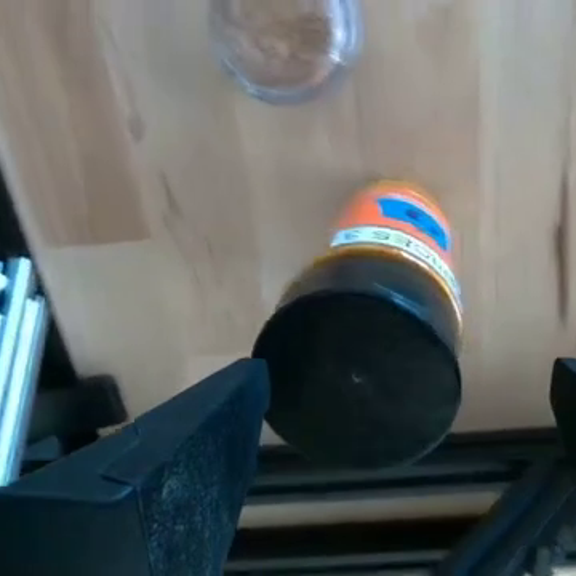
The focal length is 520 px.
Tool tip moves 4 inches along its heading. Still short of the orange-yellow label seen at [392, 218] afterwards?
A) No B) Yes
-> A
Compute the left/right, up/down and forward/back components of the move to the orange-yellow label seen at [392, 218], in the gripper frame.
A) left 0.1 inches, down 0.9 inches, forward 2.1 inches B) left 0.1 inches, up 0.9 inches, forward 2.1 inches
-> B
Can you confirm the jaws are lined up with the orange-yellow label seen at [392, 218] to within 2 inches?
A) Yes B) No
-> A
